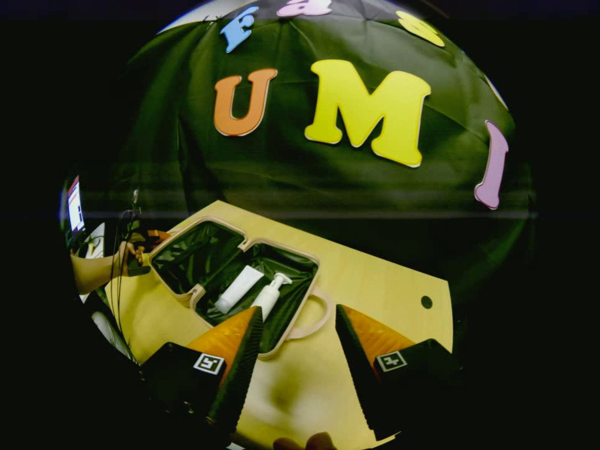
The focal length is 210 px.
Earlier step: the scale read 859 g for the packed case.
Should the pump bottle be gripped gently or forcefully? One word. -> Gently
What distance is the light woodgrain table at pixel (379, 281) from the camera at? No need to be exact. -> 22 in.
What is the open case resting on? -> A light wooden table
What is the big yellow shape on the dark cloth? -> It is a letter M.
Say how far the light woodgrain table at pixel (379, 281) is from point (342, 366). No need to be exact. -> 13 in.
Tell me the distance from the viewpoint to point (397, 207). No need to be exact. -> 24 in.
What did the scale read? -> The scale read 859 g.
